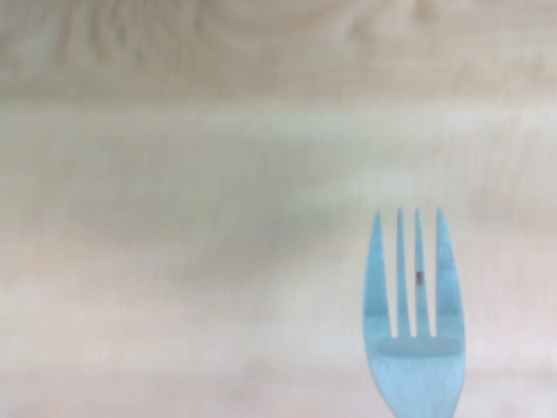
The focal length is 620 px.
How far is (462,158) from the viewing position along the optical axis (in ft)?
0.780

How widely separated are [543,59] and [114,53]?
0.167 meters

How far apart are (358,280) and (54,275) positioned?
116mm

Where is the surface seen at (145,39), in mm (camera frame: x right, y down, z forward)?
(-53, -67, 251)

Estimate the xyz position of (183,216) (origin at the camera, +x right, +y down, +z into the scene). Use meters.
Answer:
(-0.037, 0.003, 0.242)

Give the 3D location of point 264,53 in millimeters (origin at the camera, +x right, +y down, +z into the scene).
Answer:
(-6, -61, 247)

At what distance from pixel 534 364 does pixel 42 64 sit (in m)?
0.221

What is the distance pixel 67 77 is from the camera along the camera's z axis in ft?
0.822

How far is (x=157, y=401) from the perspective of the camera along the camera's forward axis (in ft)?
0.771

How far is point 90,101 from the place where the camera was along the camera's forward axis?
24.9cm

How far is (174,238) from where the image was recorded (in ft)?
0.790

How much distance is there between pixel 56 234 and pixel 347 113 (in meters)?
0.121

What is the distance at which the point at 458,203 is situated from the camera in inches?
9.29

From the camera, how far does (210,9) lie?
0.251 meters

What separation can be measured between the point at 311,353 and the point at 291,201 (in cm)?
5.8

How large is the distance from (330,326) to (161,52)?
12.6 cm

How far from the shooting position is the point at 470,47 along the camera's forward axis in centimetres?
24.3

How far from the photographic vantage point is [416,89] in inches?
9.52
